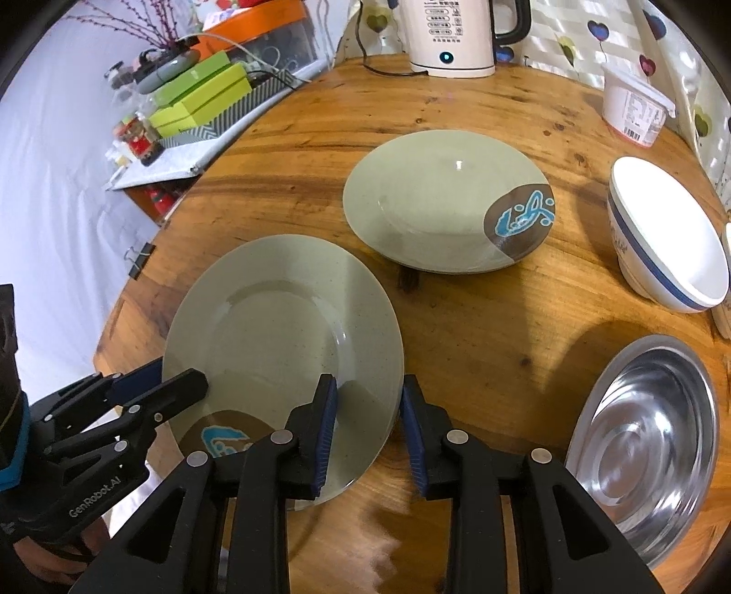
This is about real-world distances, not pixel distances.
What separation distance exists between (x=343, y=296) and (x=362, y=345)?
0.088 feet

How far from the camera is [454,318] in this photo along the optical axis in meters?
0.152

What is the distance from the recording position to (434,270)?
14.5cm

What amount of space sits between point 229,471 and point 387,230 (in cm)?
15.6

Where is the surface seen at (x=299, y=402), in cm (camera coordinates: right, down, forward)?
(-3.2, 4.5, 13.1)

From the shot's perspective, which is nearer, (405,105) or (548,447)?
(548,447)

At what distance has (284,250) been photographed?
151 mm

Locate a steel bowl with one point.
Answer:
(649, 439)

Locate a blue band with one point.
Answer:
(651,264)

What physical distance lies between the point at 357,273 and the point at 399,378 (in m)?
0.054

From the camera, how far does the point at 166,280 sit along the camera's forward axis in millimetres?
233

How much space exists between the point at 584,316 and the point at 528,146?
177 mm

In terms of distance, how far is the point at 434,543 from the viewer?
103mm

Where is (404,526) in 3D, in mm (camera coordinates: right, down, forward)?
(20, 110, 111)

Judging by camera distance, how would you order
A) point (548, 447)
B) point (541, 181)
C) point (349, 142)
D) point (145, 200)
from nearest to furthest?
point (548, 447)
point (541, 181)
point (349, 142)
point (145, 200)

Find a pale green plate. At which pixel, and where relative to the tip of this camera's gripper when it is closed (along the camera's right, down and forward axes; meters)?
(274, 329), offset (-0.050, -0.026, 0.017)

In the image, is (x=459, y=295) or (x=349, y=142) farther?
(x=349, y=142)

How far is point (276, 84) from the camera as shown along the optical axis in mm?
410

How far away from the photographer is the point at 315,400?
0.321ft

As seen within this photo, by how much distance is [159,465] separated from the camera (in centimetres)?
15.2
